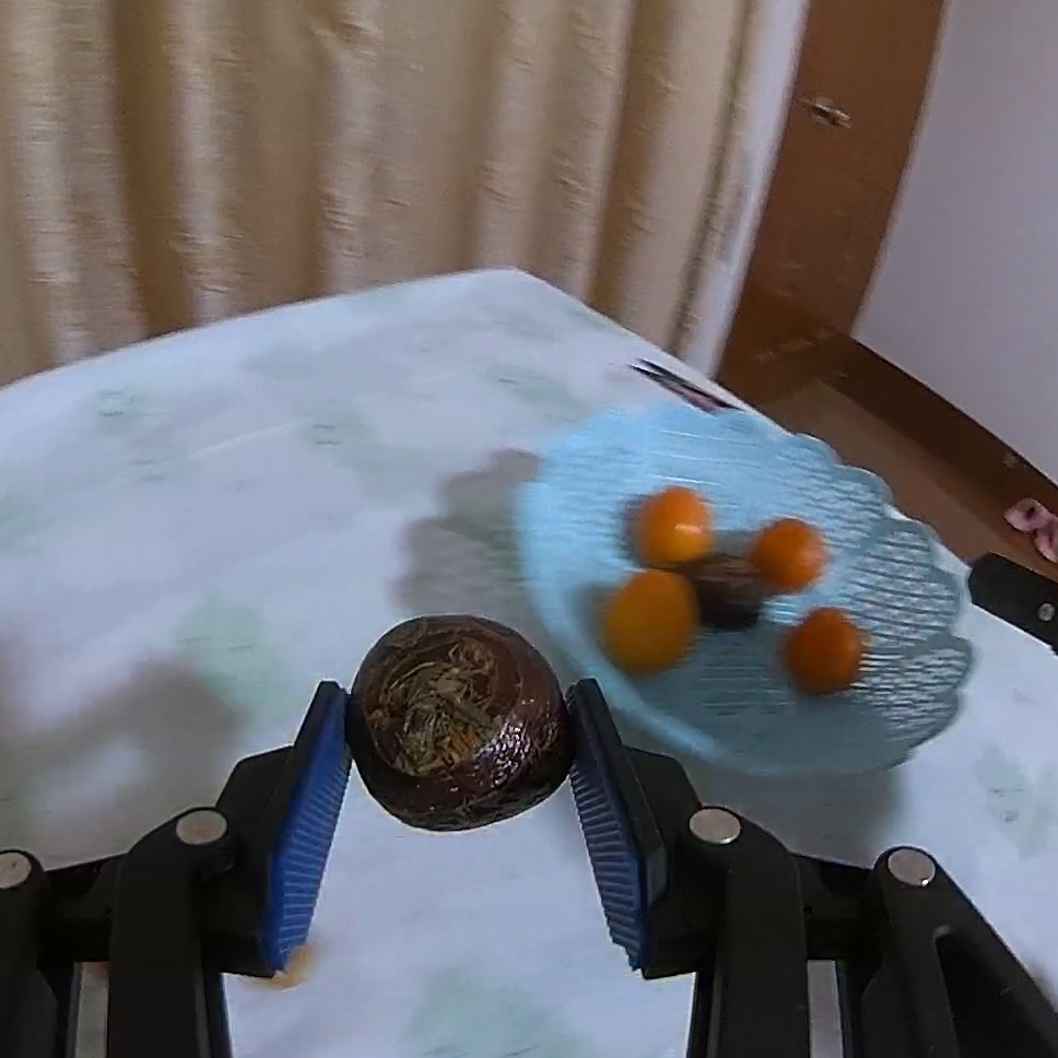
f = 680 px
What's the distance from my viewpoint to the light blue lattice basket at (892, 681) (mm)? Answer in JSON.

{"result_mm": 251}

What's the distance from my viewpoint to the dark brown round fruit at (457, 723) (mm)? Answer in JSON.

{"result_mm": 105}

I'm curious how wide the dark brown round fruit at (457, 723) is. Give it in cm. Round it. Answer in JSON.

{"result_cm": 4}

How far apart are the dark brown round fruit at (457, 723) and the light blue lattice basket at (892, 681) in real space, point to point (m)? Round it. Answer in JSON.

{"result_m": 0.25}

